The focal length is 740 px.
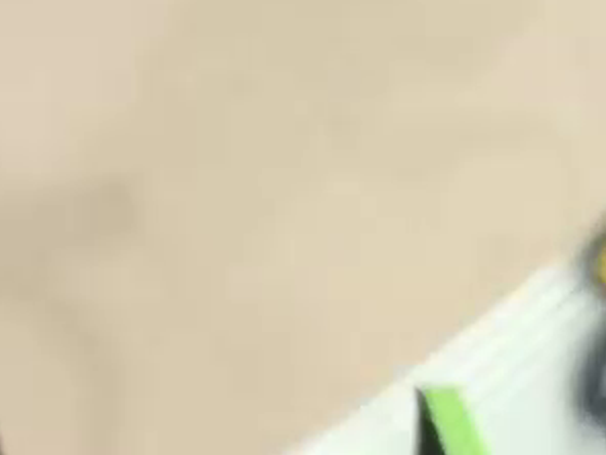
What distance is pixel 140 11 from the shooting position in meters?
0.315

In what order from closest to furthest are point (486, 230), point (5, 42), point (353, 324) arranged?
point (5, 42) → point (353, 324) → point (486, 230)

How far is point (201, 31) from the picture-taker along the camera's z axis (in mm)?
331

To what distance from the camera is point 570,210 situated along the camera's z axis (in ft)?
1.602

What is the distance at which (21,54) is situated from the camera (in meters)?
0.292

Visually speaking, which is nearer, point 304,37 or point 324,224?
point 304,37

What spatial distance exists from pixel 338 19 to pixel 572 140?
20.1 cm

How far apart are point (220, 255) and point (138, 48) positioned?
108mm

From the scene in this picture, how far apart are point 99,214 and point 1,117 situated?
63 mm

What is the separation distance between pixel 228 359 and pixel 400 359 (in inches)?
4.52

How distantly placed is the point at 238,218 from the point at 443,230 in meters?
0.134

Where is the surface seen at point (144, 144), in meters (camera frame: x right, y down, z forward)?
(-0.071, -0.038, 0.329)

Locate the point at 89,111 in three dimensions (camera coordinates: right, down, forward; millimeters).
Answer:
(-93, -51, 313)

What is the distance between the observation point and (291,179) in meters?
0.371

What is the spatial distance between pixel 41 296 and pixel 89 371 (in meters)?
0.046

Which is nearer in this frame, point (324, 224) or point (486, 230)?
point (324, 224)

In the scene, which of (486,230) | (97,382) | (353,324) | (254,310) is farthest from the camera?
(486,230)

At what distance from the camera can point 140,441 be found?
0.361 m

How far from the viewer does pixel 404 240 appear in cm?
41.7

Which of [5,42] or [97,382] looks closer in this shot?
[5,42]

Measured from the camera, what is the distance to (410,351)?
44.0cm

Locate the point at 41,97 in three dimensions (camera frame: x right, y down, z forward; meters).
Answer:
(-0.111, -0.056, 0.301)

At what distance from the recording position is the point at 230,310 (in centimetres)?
37.1
